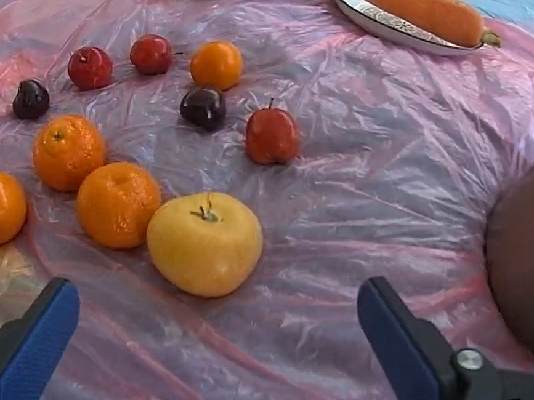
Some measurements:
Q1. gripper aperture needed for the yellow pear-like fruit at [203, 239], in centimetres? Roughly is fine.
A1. Approx. 5 cm

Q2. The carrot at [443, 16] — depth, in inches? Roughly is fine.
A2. Approx. 12 in

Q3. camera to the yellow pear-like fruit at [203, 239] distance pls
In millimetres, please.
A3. Approx. 161 mm

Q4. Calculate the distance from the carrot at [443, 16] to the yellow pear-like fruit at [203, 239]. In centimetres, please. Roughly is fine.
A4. Approx. 34 cm

